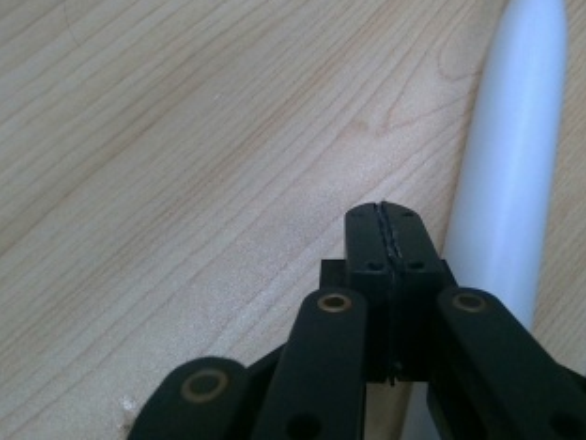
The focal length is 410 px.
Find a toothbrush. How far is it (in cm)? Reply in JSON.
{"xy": [500, 204], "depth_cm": 11.4}
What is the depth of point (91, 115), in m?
0.138
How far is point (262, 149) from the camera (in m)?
0.134
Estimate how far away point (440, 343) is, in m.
0.071
